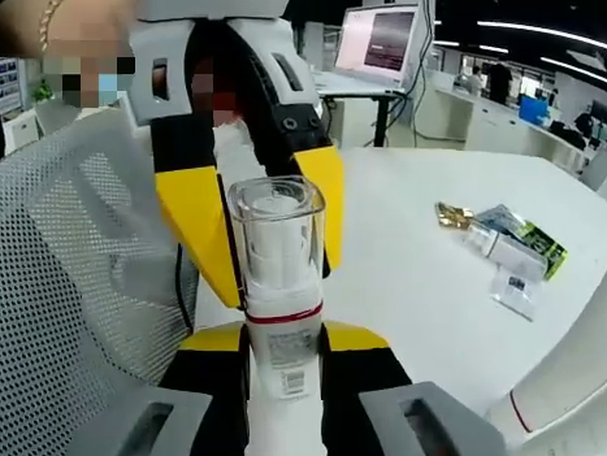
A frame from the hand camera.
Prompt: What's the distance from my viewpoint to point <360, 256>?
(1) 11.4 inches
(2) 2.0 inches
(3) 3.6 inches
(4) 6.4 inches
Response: (1)

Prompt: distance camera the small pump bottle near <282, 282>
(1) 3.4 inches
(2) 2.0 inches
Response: (1)

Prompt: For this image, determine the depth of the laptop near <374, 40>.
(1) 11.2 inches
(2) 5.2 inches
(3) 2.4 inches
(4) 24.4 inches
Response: (4)

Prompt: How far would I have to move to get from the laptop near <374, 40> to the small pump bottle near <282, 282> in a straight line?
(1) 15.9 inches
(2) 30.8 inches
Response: (2)

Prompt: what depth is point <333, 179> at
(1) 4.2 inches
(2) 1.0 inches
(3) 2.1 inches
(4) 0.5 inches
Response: (1)

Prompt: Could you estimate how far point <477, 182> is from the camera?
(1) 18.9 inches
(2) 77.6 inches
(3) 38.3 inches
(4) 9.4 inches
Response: (1)

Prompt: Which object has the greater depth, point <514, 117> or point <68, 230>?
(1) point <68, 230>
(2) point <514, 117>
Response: (2)

